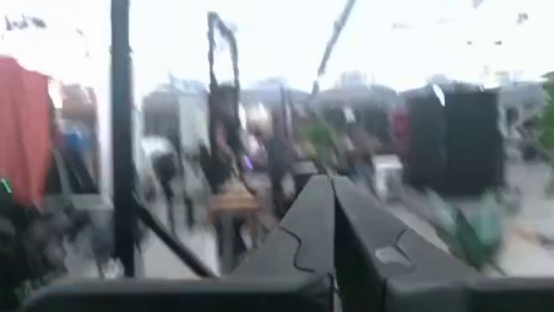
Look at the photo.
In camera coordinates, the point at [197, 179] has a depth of 2.36 metres.
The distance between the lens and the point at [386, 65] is 4.17 metres.
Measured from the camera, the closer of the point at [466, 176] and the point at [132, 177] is the point at [132, 177].
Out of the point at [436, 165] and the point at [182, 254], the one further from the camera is the point at [436, 165].
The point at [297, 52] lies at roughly 3.83 metres from the camera.
